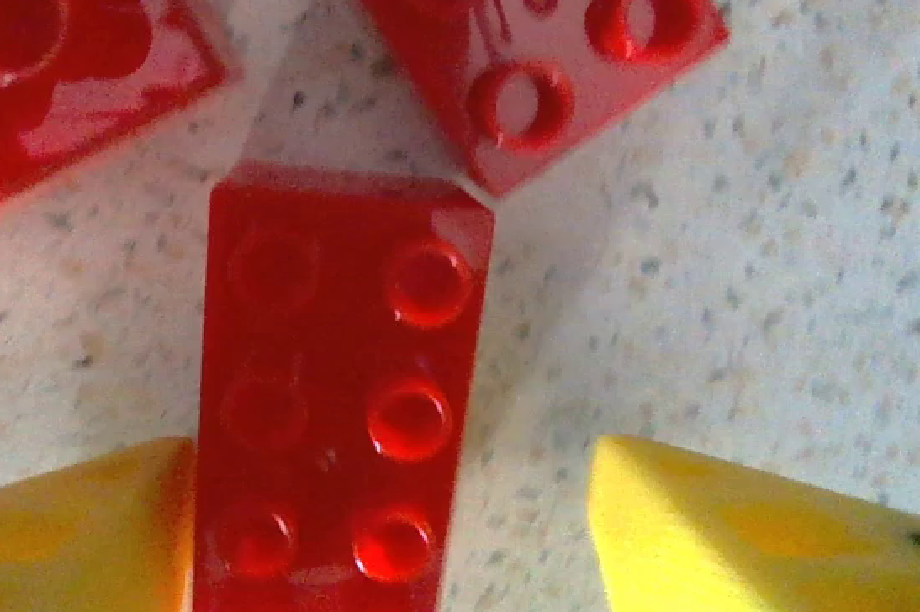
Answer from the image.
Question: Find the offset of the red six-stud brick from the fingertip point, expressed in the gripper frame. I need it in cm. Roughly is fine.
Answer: 1 centimeter to the left, then 2 centimeters up, then 1 centimeter back

